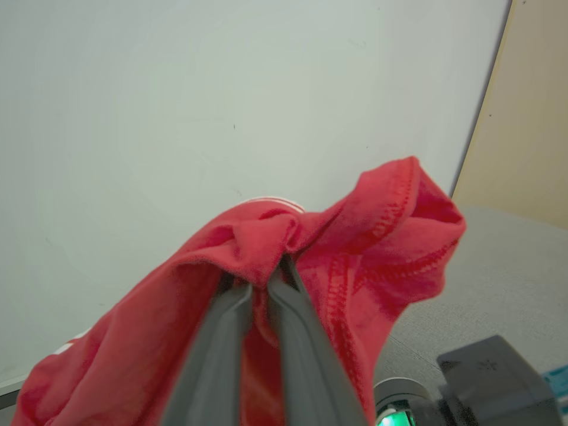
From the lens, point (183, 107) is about 0.6 meters away.
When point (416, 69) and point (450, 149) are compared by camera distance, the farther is point (450, 149).
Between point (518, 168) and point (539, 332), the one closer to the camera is point (539, 332).
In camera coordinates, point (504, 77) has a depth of 1.4 meters.
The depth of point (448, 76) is 1.3 meters.
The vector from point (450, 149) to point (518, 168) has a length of 0.3 meters.
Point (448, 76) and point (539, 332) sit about 1.2 meters from each other.
